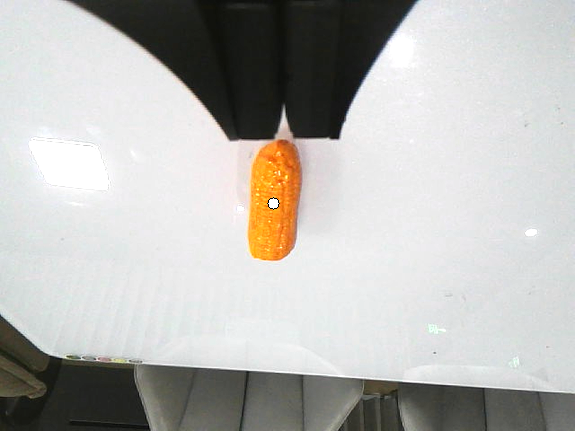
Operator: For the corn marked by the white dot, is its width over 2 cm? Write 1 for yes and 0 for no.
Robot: 1
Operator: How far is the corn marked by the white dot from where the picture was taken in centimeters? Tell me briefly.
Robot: 33.7 cm or so.
